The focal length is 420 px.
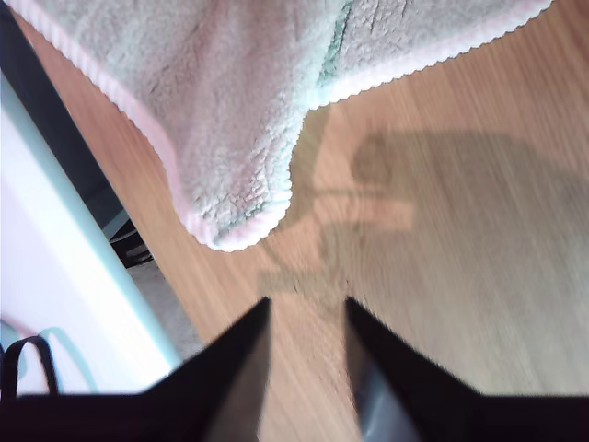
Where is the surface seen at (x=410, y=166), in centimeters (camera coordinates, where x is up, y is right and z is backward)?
(3.2, 6.3, -23.7)

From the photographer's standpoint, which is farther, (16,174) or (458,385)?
(16,174)

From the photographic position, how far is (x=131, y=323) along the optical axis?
261 millimetres

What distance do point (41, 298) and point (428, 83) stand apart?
256 millimetres

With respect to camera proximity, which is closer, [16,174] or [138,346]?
[16,174]

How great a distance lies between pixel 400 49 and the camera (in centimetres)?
21.8

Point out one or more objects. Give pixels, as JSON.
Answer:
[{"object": "tea towel", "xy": [231, 91]}]

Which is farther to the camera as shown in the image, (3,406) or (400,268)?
(400,268)

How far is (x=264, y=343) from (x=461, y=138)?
0.17 meters

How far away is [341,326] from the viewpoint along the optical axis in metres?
0.27

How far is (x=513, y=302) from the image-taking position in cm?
26.4

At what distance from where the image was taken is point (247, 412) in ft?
0.33

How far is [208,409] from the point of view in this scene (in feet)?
0.23

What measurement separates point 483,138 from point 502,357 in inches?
5.73

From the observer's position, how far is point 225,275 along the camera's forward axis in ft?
0.84

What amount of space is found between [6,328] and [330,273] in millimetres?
202

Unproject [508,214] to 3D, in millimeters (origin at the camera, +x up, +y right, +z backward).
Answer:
(5, 122, -247)

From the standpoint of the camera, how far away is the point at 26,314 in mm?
255
